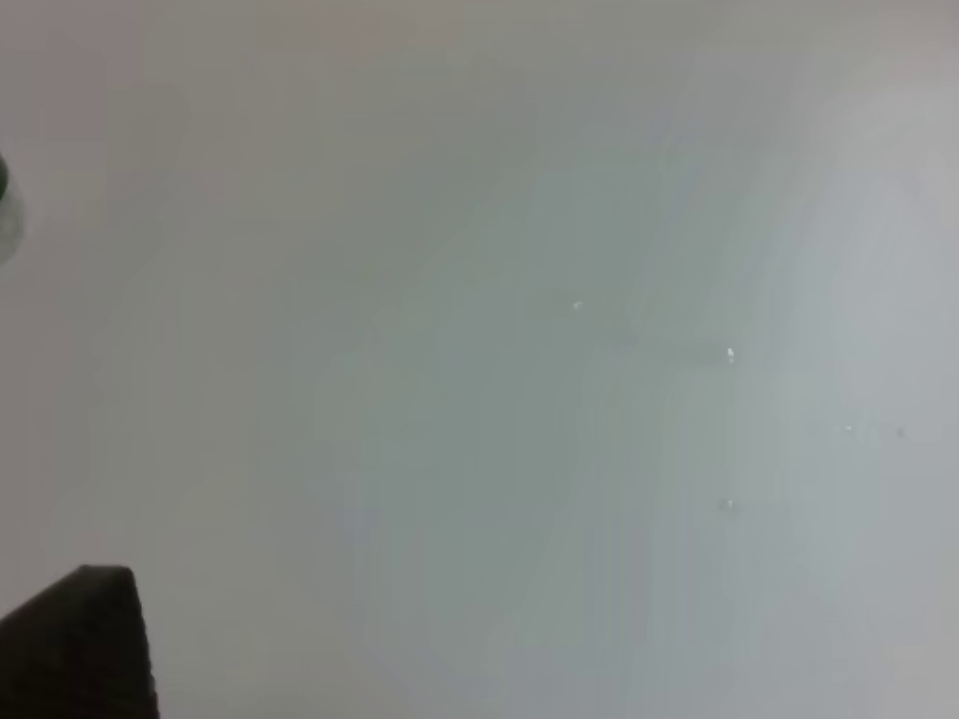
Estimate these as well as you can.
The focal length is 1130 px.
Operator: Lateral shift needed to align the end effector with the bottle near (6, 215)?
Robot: Left by 218 millimetres
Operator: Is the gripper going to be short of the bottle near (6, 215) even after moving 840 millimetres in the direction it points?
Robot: No
